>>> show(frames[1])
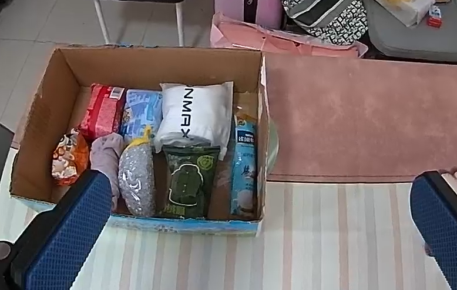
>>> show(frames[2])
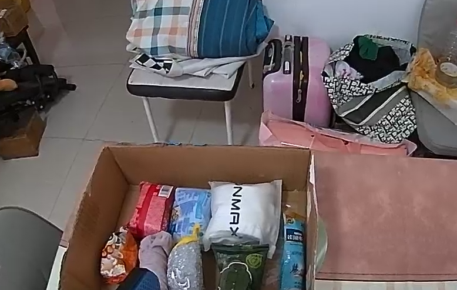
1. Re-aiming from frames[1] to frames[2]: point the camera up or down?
Up.
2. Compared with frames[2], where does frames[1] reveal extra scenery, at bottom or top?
Bottom.
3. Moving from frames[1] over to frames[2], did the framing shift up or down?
Up.
